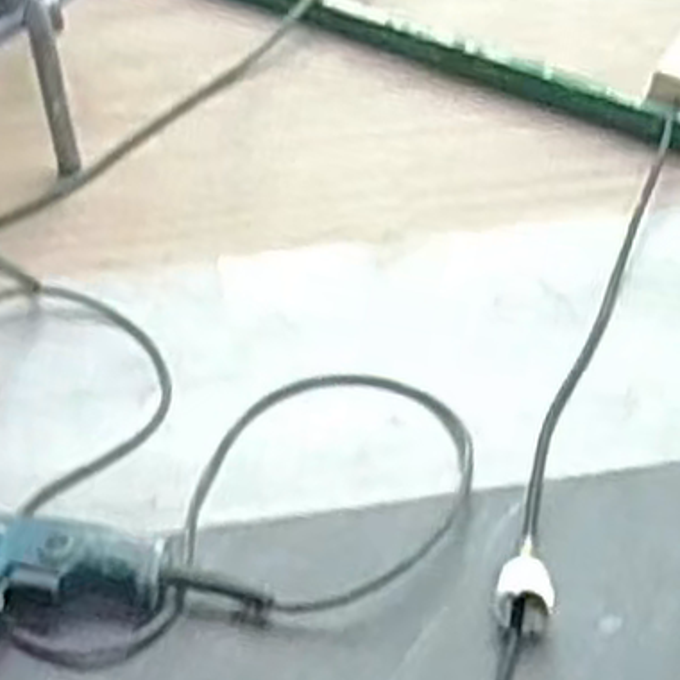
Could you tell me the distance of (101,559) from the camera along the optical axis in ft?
2.72

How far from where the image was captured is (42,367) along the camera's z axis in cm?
101.0

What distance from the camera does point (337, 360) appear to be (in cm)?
101.4

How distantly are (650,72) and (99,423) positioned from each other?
0.65 meters

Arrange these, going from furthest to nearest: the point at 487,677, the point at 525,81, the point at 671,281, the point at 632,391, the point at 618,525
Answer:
the point at 525,81
the point at 671,281
the point at 632,391
the point at 618,525
the point at 487,677

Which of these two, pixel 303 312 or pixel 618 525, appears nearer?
pixel 618 525

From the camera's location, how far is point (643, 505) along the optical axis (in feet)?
3.01

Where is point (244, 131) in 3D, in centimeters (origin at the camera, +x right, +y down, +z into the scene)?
(-9.2, -20.1, 125.9)

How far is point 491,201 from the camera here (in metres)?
1.19

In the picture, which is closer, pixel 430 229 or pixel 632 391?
pixel 632 391

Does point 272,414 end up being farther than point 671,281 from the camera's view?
No

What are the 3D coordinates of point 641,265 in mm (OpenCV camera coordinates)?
(254, -63, 1113)

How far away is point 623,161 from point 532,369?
0.926ft

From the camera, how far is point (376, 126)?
49.71 inches

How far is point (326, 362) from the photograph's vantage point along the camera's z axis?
101.1 centimetres

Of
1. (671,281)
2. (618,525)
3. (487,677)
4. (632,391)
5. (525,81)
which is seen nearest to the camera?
(487,677)

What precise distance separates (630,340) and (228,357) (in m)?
0.32

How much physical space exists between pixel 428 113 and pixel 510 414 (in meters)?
0.41

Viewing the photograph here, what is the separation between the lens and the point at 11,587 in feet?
2.67

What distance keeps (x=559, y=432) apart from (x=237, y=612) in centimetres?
27.8

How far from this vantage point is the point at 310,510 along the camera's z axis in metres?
0.91

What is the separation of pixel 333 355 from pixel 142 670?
0.31 m

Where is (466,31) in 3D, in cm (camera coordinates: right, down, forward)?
(13.0, -32.0, 135.8)
